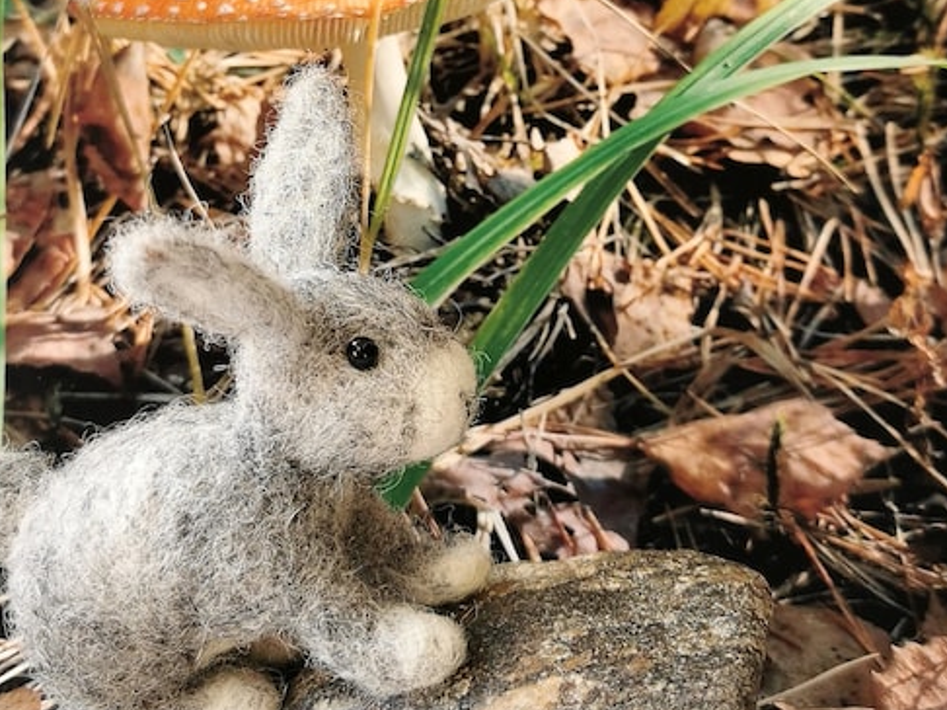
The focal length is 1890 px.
Q1. Tell me the distance between pixel (x=213, y=453) and the green grass blade at (x=688, y=98).
[1] 16 centimeters [2] 4 centimeters [3] 6 centimeters [4] 9 centimeters
A1. 4

Q2. Is the green grass blade at (x=688, y=98) nearer to the point the photo was taken from than the dry brown leaf at (x=766, y=451)?
[1] No [2] Yes
A2. 2

Q3. The felted bunny figurine at (x=244, y=476) to the dry brown leaf at (x=766, y=451), how far?
[1] 12 centimeters [2] 25 centimeters
A3. 1

Q4. Distance from pixel (x=591, y=355) to pixel (x=521, y=673)?
[1] 17 centimeters [2] 9 centimeters
A4. 2

Q5. Range to the felted bunny figurine?
[1] 27 centimeters [2] 15 centimeters [3] 50 centimeters [4] 93 centimeters
A5. 1

Q6. Which is closer to the camera if you compare pixel (x=521, y=673) and pixel (x=591, y=355)?
[1] pixel (x=521, y=673) [2] pixel (x=591, y=355)
A6. 1

Q7. Is pixel (x=271, y=508) less than 20 centimeters away from where the picture was taken?
[1] No [2] Yes
A7. 1

Q8. Estimate how far from the lens pixel (x=213, y=453) is.
[1] 13 centimeters [2] 6 centimeters [3] 27 centimeters
A8. 3

